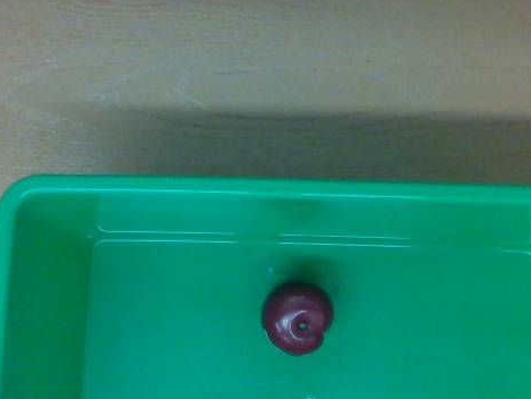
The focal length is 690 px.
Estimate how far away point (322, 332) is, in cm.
48.3
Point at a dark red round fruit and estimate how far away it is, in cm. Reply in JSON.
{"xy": [298, 313], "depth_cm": 47.9}
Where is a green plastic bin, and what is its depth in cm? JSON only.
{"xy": [131, 282], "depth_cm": 53.0}
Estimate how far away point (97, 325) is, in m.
0.524
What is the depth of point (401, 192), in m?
0.414
